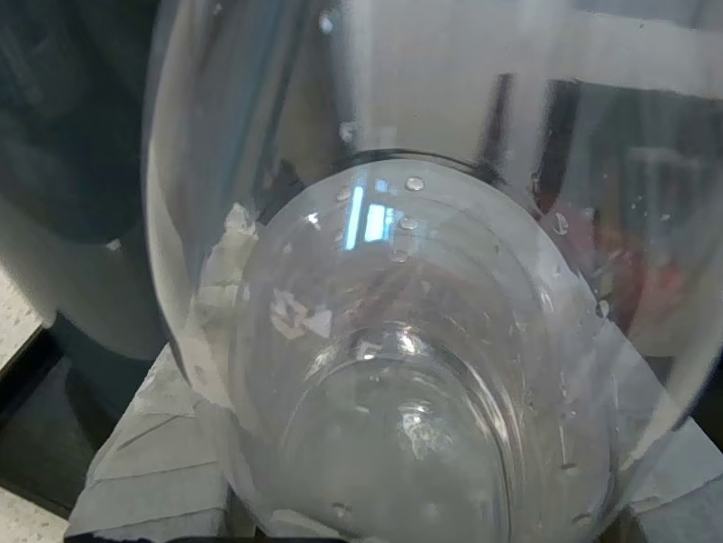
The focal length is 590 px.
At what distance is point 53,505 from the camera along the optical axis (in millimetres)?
188

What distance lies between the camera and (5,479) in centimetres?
19.8

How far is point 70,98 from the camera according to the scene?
0.121 metres

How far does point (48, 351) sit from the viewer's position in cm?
23.5

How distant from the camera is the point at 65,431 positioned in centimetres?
20.9
